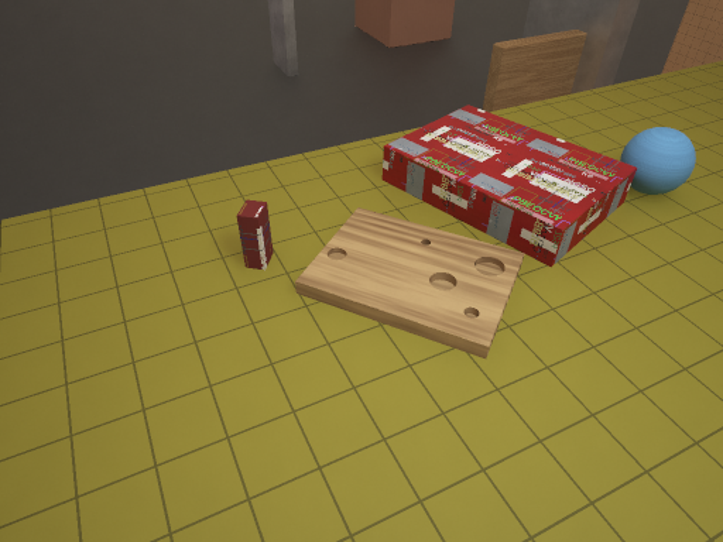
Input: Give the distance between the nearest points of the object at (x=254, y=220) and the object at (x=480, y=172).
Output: 159 mm
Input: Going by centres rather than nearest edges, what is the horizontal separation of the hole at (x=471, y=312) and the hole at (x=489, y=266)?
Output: 59 mm
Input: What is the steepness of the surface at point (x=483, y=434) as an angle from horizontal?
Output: 0°
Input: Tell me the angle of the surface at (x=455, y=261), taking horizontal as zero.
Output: 0°
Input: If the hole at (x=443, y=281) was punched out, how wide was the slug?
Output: 22 mm
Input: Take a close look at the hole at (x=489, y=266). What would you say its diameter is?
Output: 25 mm
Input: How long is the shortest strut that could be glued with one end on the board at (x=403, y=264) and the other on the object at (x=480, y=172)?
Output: 15 mm
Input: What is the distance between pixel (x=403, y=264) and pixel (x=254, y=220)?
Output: 125 mm
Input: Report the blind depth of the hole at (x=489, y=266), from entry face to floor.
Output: 6 mm
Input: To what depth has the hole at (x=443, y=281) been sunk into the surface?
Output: 8 mm
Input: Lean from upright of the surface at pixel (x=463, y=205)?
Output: 0°
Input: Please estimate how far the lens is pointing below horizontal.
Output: 41°
